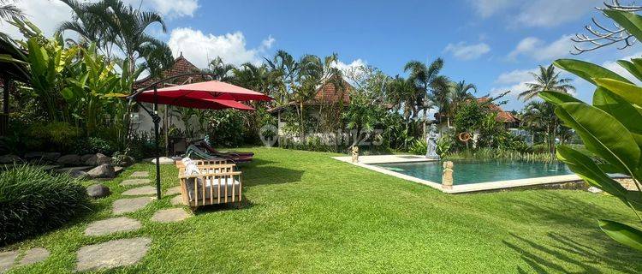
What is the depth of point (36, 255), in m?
3.457
